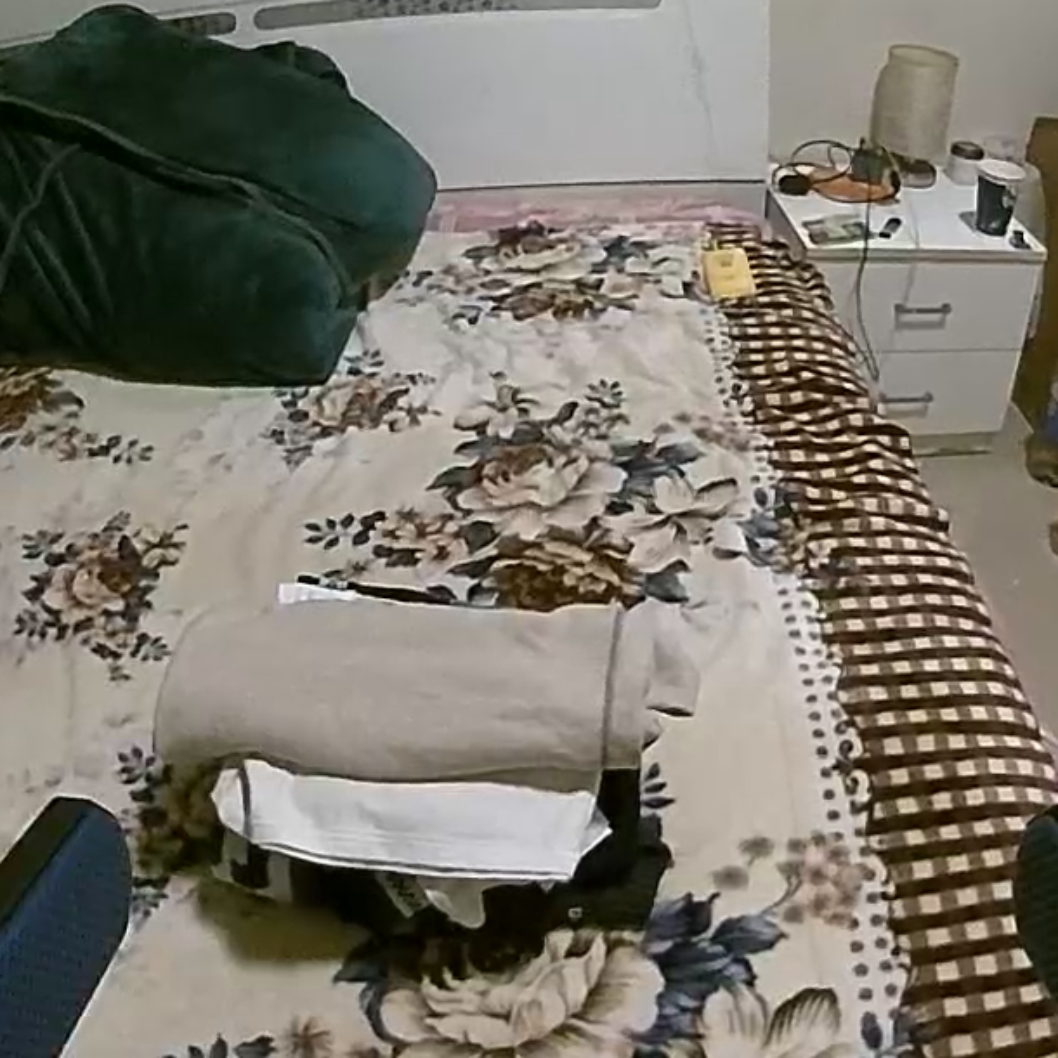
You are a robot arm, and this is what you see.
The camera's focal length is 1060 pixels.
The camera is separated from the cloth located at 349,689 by 0.686 m.
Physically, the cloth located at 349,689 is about 0.371 m in length.
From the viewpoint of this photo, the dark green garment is 1.322 m away.
